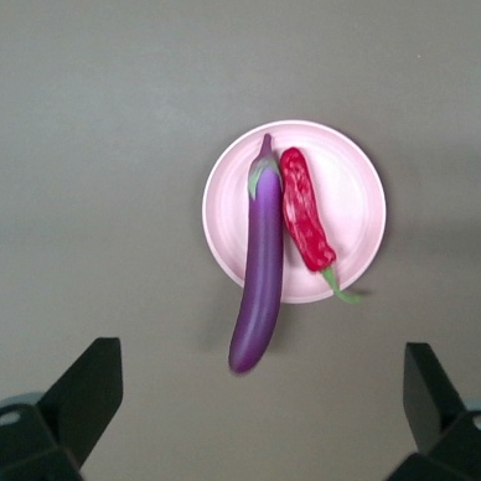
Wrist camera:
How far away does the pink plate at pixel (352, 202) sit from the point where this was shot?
53.0 centimeters.
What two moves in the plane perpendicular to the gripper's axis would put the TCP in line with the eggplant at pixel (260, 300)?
Left: 2.4 centimeters and down: 8.0 centimeters.
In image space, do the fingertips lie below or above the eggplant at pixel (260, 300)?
Below.
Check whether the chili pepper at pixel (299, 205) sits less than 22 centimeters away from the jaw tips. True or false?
False.
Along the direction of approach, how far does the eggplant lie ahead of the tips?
31.9 centimeters.
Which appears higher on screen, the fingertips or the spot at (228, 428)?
The fingertips.
